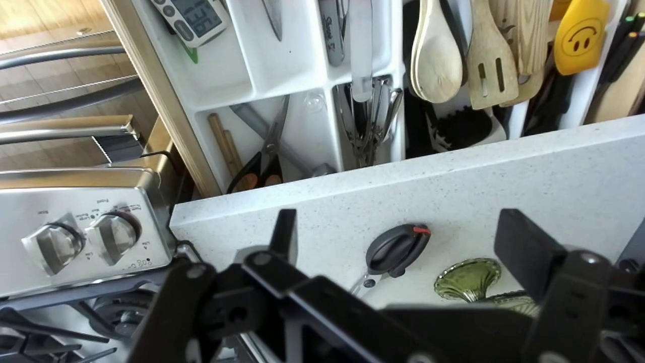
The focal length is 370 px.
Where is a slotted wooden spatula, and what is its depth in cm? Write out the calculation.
Location: (492, 75)
Edges: (467, 55), (511, 51)
Size in the image = √((511 - 467)² + (55 - 51)²) = 44 px
True size ≈ 5.2 cm
Distance = focal length · true size / size in the image = 370 · 5.2 / 44 = 43.7 cm
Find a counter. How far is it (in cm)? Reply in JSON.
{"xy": [323, 222], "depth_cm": 48.6}
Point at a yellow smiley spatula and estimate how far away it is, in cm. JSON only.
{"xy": [581, 37], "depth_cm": 46.2}
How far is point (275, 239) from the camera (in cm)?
13.1
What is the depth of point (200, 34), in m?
0.437
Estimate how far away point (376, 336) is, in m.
0.076
